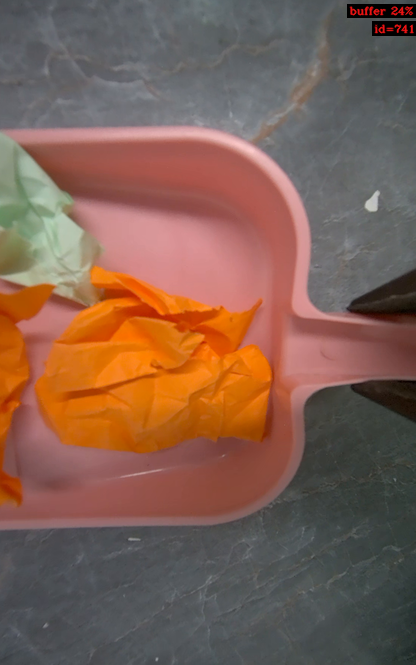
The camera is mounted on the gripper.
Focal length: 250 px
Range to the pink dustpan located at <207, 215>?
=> 10.8cm
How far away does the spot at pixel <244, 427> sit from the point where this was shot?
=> 10.4cm
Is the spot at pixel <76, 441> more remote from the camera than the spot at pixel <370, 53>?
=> nope
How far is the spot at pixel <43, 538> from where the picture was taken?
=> 11.4cm
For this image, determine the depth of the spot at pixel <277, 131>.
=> 11.8cm
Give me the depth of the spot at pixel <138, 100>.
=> 11.0cm
